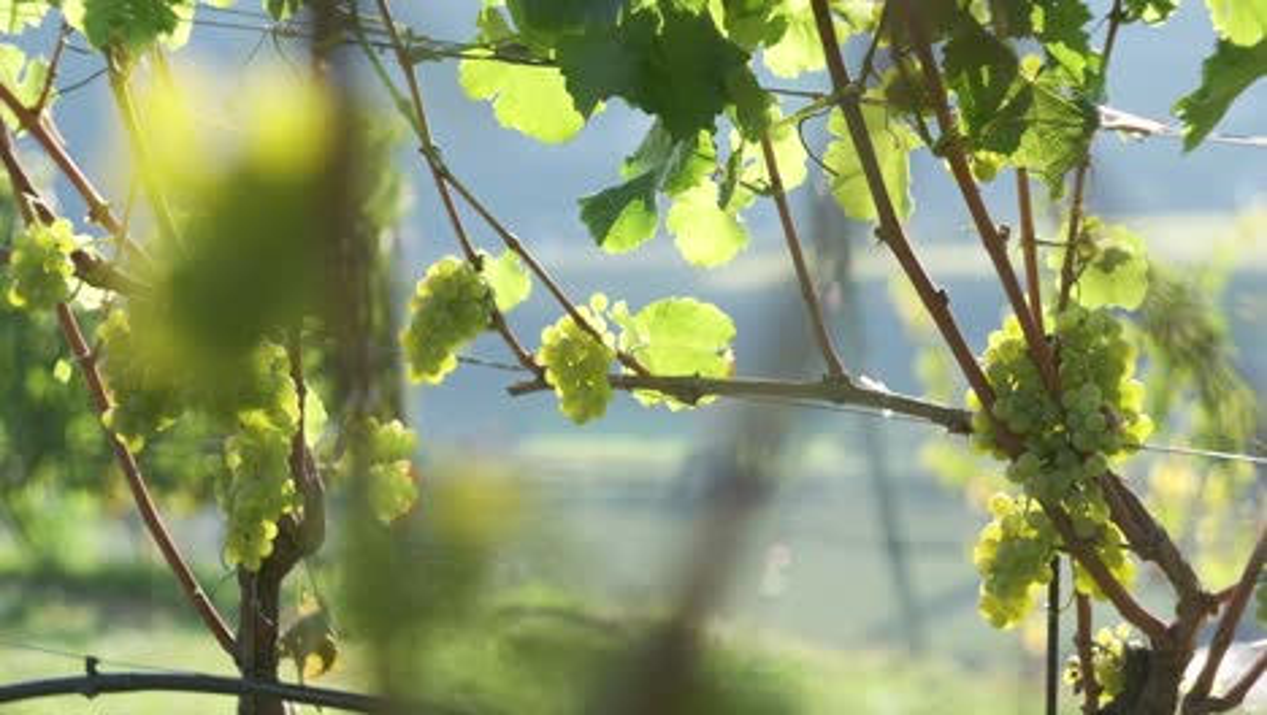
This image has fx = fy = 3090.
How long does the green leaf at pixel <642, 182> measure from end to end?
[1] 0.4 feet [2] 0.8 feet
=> [1]
